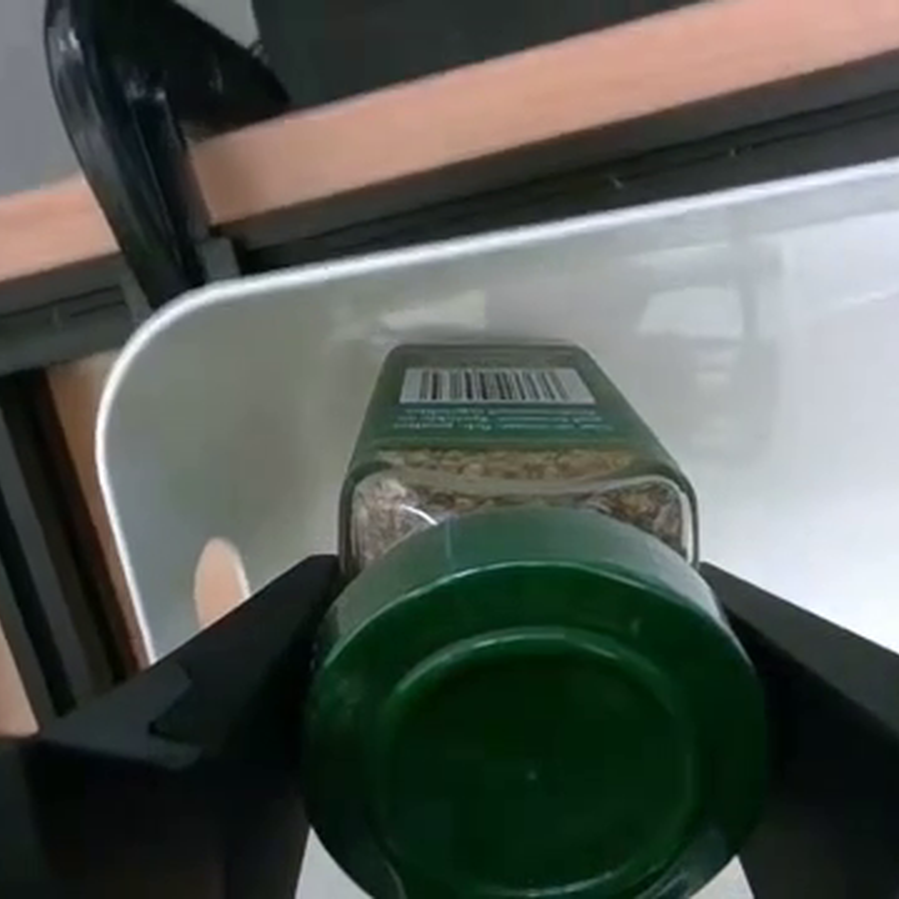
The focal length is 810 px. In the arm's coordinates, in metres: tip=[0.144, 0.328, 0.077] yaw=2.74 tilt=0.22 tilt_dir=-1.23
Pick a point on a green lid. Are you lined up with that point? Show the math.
Green lid: at (535, 712)
Spot straight below the gripper: (486, 598)
Gap right in the image ≈ 0.007 m
Gap up in the image ≈ 0.004 m
Image right, in the arm's axes = (cos(yaw), sin(yaw)) = (cos(2.74), sin(2.74)) = (-0.920, 0.391)
Image up, in the arm's axes = (-sin(yaw), cos(yaw)) = (-0.391, -0.920)
Move = gap right × image right + gap up × image up = 0.007 × (-0.920, 0.391) + 0.004 × (-0.391, -0.920) = (-0.008, -0.001) m
Goal = tip + move = (0.144, 0.328) + (-0.008, -0.001) = (0.136, 0.327) m
Length of the move = √((-0.008)² + (-0.001)²) = 0.008 m
Lined up (within 0.02 m)? 0.008 < 0.02, so yes
